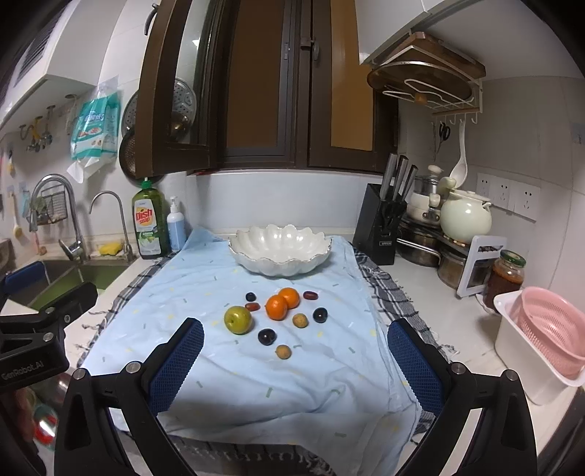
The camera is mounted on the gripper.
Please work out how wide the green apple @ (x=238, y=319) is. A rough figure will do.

5 cm

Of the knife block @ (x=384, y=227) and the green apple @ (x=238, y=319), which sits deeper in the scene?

the knife block

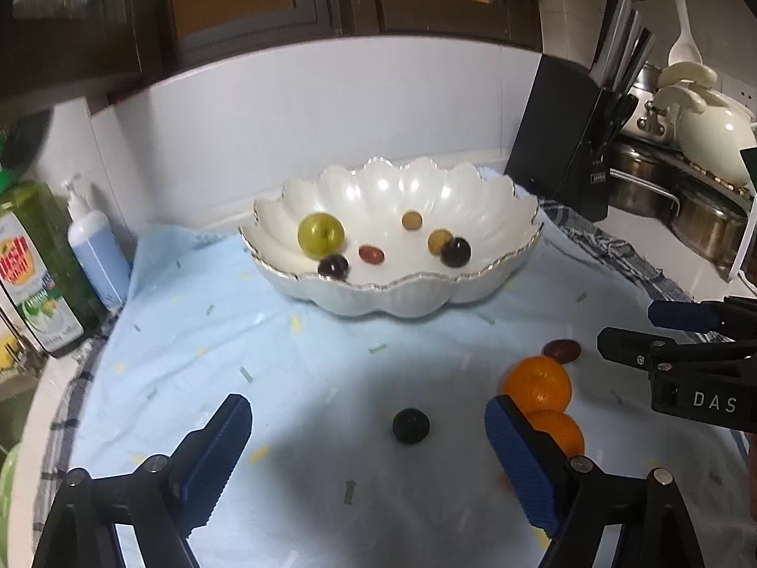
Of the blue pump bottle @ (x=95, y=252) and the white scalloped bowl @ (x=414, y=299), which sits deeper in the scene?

the blue pump bottle

